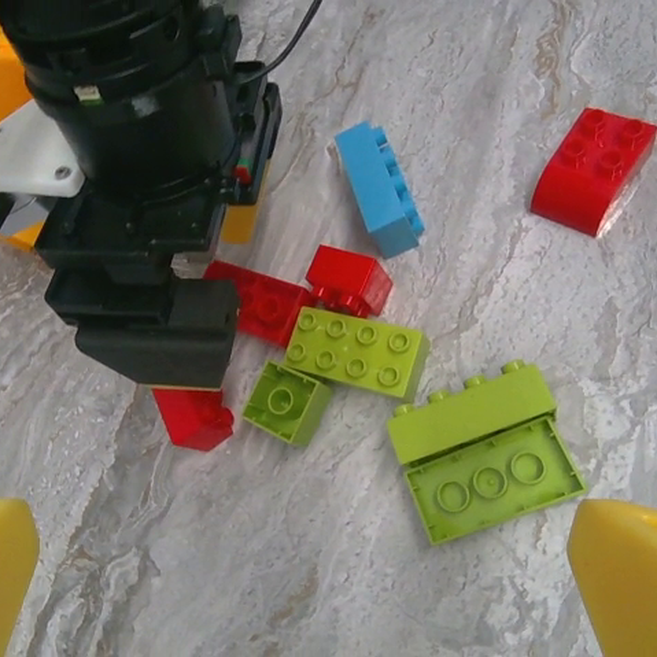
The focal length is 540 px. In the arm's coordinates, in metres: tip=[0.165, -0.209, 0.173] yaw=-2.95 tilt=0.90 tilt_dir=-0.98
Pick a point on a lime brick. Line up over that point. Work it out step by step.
Lime brick: at (516, 472)
Going straight down, the gripper lands at: (463, 533)
Error right in the picture ~ 0.024 m
Error up in the picture ~ 0.023 m
Picture right, in the arm's axes = (cos(yaw), sin(yaw)) = (cos(-2.95), sin(-2.95)) = (-0.982, -0.190)
Picture up, in the arm's axes = (-sin(yaw), cos(yaw)) = (0.190, -0.982)
Move = error right * picture right + error up * picture up = 0.024 * (-0.982, -0.190) + 0.023 * (0.190, -0.982) = (-0.019, -0.027) m
New position = tip + move = (0.165, -0.209) + (-0.019, -0.027) = (0.146, -0.236) m
Distance to move = sqrt((-0.019)**2 + (-0.027)**2) = 0.033 m
Already lined up (within 0.02 m)? 0.033 >= 0.02, so no
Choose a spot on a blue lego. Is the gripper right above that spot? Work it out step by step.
Blue lego: at (388, 211)
Going straight down, the gripper lands at: (463, 533)
Error right in the picture ~ -0.014 m
Error up in the picture ~ 0.142 m
Picture right, in the arm's axes = (cos(yaw), sin(yaw)) = (cos(-2.95), sin(-2.95)) = (-0.982, -0.190)
Picture up, in the arm's axes = (-sin(yaw), cos(yaw)) = (0.190, -0.982)
Move = error right * picture right + error up * picture up = -0.014 * (-0.982, -0.190) + 0.142 * (0.190, -0.982) = (0.041, -0.137) m
New position = tip + move = (0.165, -0.209) + (0.041, -0.137) = (0.206, -0.346) m
Distance to move = sqrt(0.041**2 + (-0.137)**2) = 0.143 m
Lined up (within 0.02 m)? 0.143 >= 0.02, so no
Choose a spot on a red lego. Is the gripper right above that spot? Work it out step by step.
Red lego: at (605, 150)
Going straight down, the gripper lands at: (463, 533)
Error right in the picture ~ 0.079 m
Error up in the picture ~ 0.154 m
Picture right, in the arm's axes = (cos(yaw), sin(yaw)) = (cos(-2.95), sin(-2.95)) = (-0.982, -0.190)
Picture up, in the arm's axes = (-sin(yaw), cos(yaw)) = (0.190, -0.982)
Move = error right * picture right + error up * picture up = 0.079 * (-0.982, -0.190) + 0.154 * (0.190, -0.982) = (-0.048, -0.166) m
New position = tip + move = (0.165, -0.209) + (-0.048, -0.166) = (0.117, -0.375) m
Distance to move = sqrt((-0.048)**2 + (-0.166)**2) = 0.173 m
Lined up (within 0.02 m)? 0.173 >= 0.02, so no
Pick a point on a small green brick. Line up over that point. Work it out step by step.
Small green brick: at (373, 355)
Going straight down, the gripper lands at: (463, 533)
Error right in the picture ~ -0.030 m
Error up in the picture ~ 0.077 m
Picture right, in the arm's axes = (cos(yaw), sin(yaw)) = (cos(-2.95), sin(-2.95)) = (-0.982, -0.190)
Picture up, in the arm's axes = (-sin(yaw), cos(yaw)) = (0.190, -0.982)
Move = error right * picture right + error up * picture up = -0.030 * (-0.982, -0.190) + 0.077 * (0.190, -0.982) = (0.044, -0.070) m
New position = tip + move = (0.165, -0.209) + (0.044, -0.070) = (0.209, -0.279) m
Distance to move = sqrt(0.044**2 + (-0.070)**2) = 0.083 m
Already lined up (within 0.02 m)? 0.083 >= 0.02, so no
